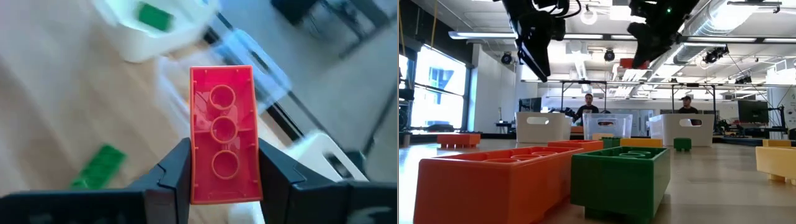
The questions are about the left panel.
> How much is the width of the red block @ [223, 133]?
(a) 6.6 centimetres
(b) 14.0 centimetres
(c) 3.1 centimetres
c
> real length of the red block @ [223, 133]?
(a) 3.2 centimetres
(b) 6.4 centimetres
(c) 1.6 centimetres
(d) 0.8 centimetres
b
